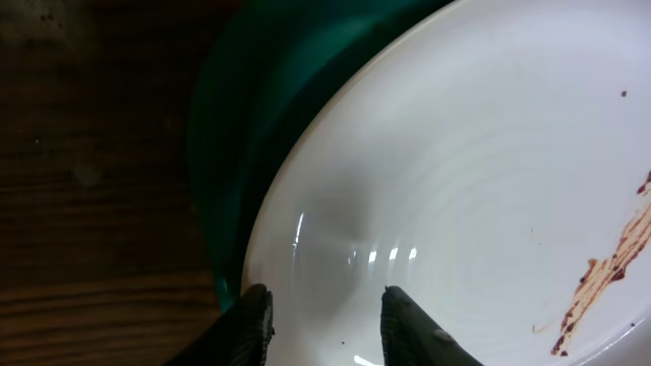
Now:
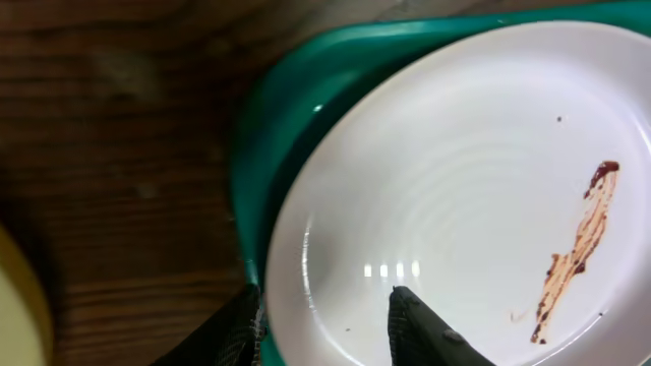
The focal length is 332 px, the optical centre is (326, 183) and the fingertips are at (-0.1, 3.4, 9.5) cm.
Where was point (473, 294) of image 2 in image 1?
[492, 303]
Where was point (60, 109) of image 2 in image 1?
out of view
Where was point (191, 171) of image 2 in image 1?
[143, 149]
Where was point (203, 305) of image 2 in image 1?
[170, 314]
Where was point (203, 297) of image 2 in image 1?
[169, 305]
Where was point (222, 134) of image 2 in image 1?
[182, 101]
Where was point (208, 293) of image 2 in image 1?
[173, 300]
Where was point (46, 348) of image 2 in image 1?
out of view
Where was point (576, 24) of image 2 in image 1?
out of view
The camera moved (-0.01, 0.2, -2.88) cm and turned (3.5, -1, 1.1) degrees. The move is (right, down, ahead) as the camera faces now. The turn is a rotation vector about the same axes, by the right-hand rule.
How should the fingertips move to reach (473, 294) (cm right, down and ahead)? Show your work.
In image 1: (492, 303)
Lens distortion: small
With the camera's turn undone = (492, 303) rotated by (-3.5, 1, -1.1) degrees = (506, 324)
Disparity in x = 506 - 473 = 33 px
Pixels from centre = 506 - 326 = 180 px
Depth = (focal length · move right - pixels from centre · move ahead) / disparity = (332 · (-0.01) - 180 · (-2.88)) / 33 = (-3.32 - (-518.4)) / 33 = 515.08 / 33 = 15.6 cm
Right of the camera = (x - centre x) · depth / focal length = (473 - 326) · 15.6 / 332 = 6.9 cm
Down from the camera = (y - centre y) · depth / focal length = (294 - 183) · 15.6 / 332 = 5.2 cm
Offset = (right, down, depth) - fingertips = (6.9, 5.2, 15.6) - (-0.1, 3.4, 9.5) = (7.0, 1.8, 6.1) cm
Between the fingers? no
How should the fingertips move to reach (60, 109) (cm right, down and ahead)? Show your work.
In image 1: out of view, so can't triangulate
Estimated depth ≈ 11.5 cm
Right of the camera ≈ -9.4 cm
Down from the camera ≈ -2.6 cm
Offset = (right, down, depth) - fingertips = (-9.4, -2.6, 11.5) - (-0.1, 3.4, 9.5) = (-9.3, -6.0, 2.0) cm
Between the fingers? no
